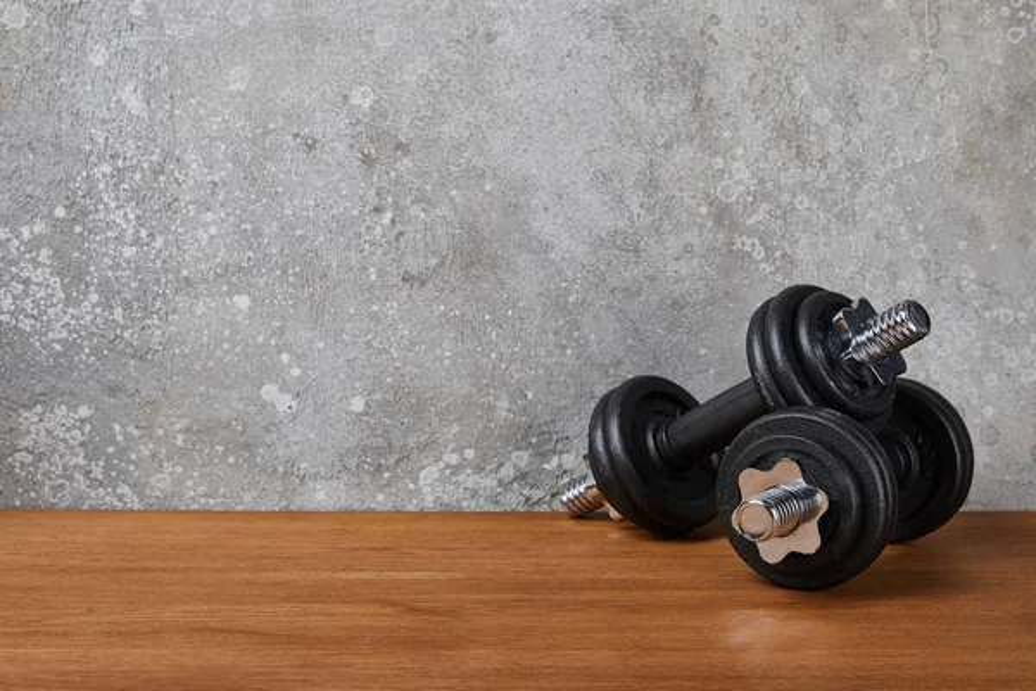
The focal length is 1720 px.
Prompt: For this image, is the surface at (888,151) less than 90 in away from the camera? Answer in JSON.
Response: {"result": true}

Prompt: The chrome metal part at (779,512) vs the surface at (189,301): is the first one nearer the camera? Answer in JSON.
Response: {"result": true}

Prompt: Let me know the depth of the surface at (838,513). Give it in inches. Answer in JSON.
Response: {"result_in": 51.6}

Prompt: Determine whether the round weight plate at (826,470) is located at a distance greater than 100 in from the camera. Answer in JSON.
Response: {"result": false}

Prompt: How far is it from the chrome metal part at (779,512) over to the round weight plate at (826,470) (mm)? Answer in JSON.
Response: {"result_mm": 61}

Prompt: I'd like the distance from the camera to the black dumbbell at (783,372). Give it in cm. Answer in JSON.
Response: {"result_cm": 140.4}

